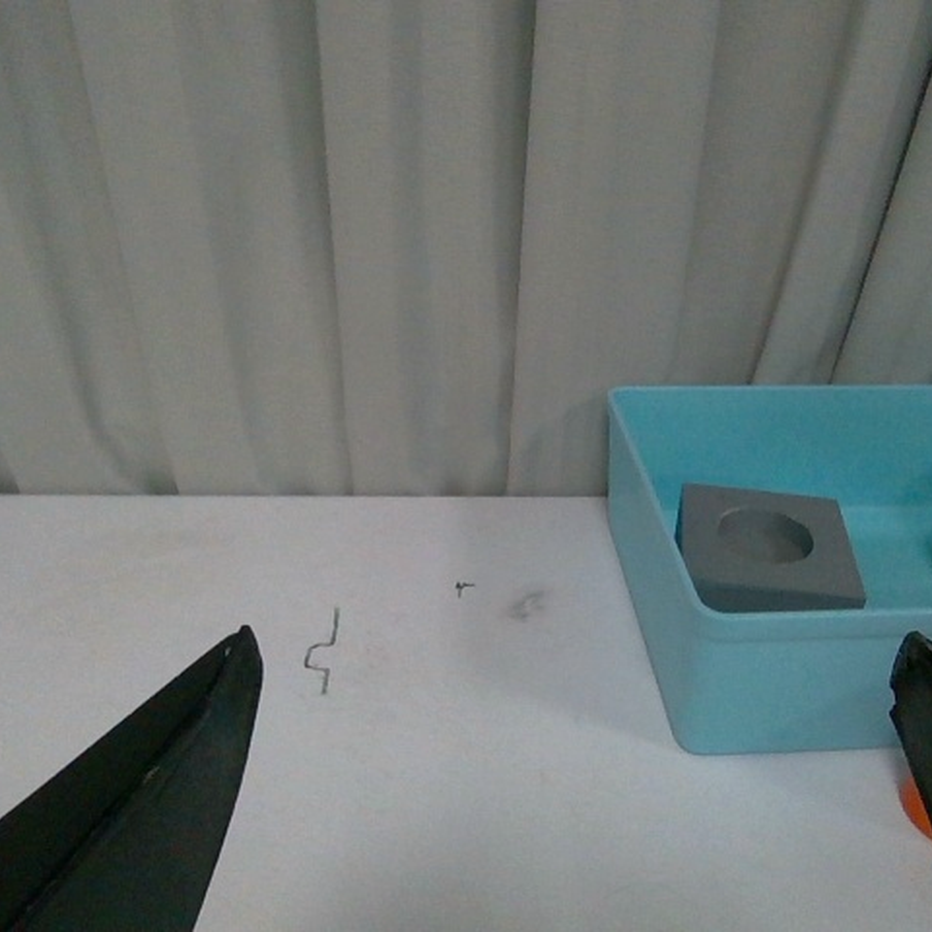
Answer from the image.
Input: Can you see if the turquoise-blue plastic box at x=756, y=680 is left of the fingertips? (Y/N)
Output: N
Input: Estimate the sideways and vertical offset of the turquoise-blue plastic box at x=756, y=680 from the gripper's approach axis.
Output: 12 cm to the right, 19 cm down
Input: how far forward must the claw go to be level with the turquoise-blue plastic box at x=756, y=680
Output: 19 cm
